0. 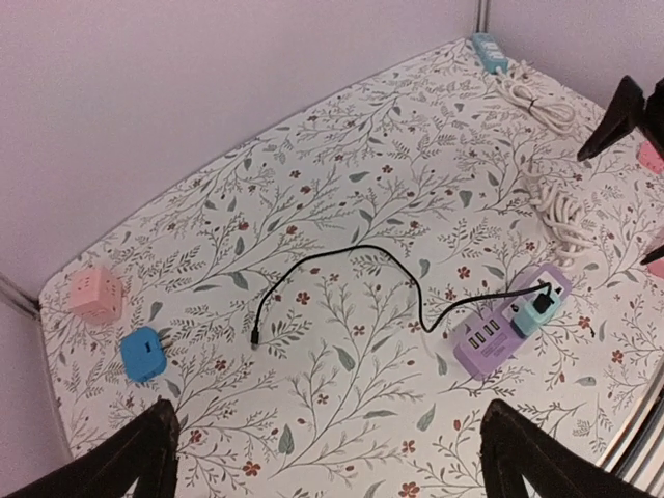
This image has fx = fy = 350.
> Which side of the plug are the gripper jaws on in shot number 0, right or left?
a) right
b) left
b
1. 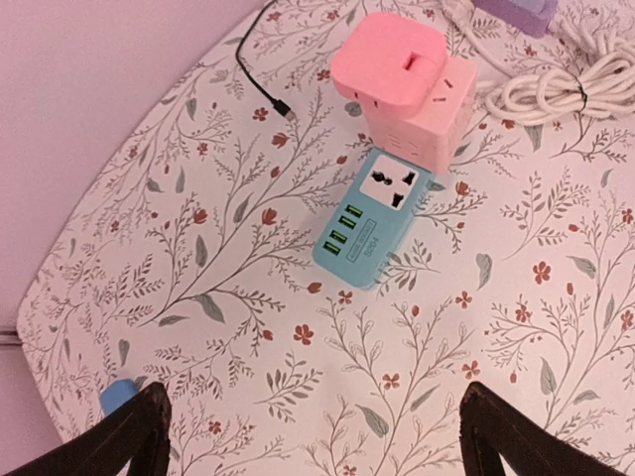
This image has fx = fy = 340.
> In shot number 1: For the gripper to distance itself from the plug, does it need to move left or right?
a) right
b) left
b
